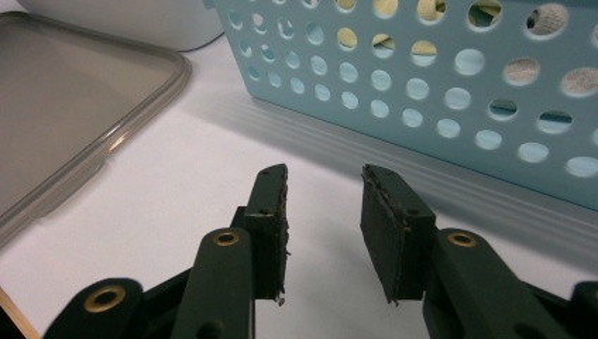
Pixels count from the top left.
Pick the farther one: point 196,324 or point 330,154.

point 330,154

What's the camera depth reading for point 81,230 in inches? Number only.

5.8

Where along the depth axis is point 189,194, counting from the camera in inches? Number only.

6.0

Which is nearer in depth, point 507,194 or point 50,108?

point 507,194

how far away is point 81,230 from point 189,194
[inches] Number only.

2.1

